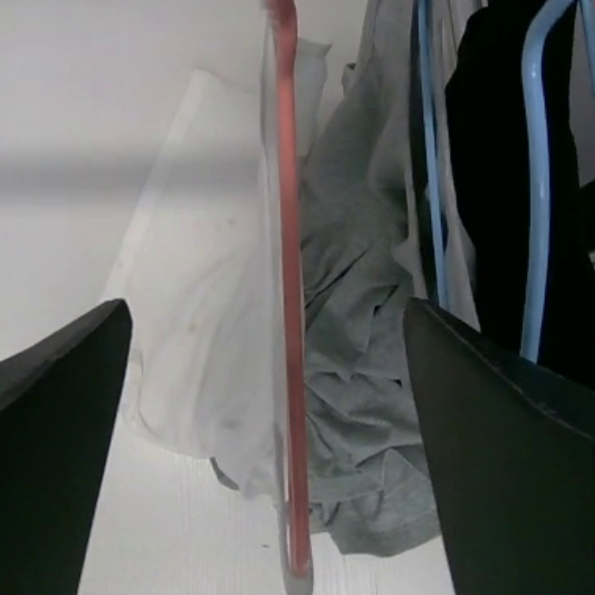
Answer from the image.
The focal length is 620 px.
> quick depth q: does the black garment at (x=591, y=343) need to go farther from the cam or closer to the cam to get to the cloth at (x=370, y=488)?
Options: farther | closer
farther
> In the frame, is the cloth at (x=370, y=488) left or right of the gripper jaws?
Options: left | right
right
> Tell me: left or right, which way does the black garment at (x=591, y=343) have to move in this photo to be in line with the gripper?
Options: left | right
left
